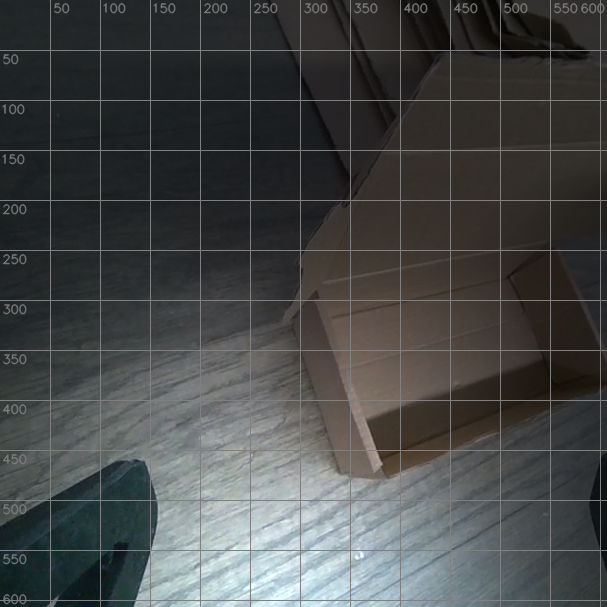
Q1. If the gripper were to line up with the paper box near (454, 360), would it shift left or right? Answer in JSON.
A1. {"estimate": "right"}

